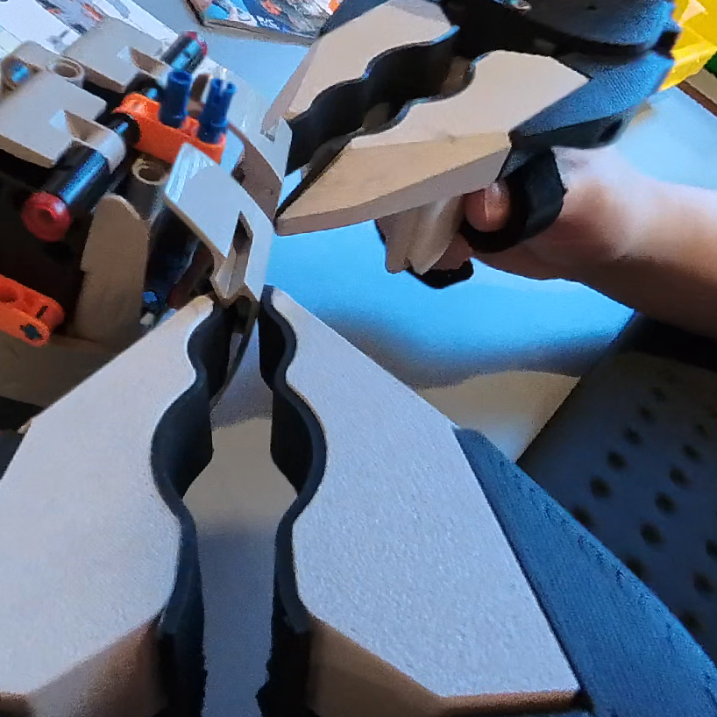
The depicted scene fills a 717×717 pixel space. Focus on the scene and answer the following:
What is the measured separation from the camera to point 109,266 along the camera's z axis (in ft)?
0.413

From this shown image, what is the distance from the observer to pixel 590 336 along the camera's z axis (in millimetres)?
395

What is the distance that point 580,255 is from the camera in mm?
311

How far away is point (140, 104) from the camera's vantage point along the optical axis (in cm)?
13.1

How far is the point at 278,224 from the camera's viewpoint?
0.168 meters

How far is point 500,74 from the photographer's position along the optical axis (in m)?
0.205
